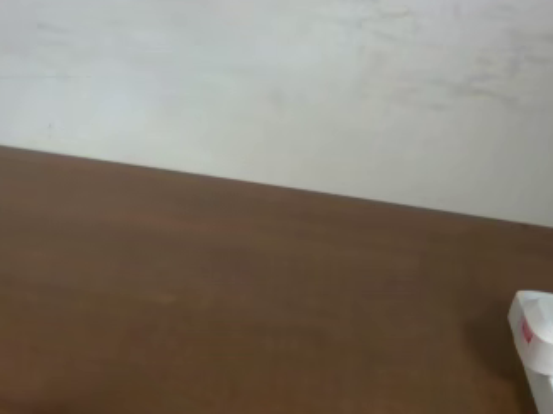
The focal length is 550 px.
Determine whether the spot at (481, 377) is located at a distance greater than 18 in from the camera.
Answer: no
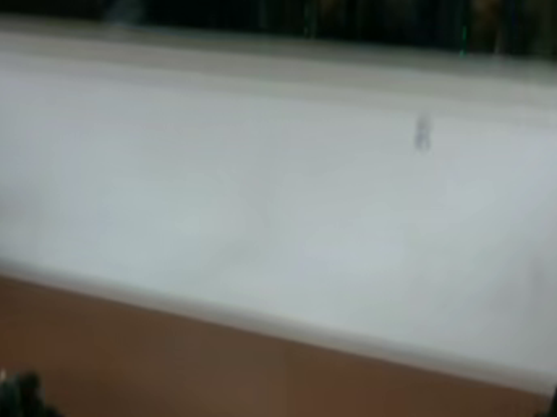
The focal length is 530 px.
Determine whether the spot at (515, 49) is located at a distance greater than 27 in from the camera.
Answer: no
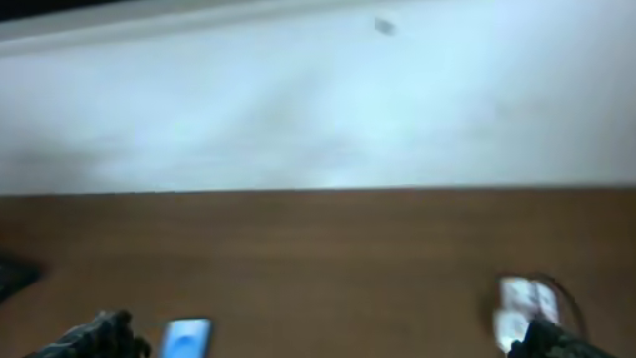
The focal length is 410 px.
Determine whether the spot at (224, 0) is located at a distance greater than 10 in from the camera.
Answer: yes
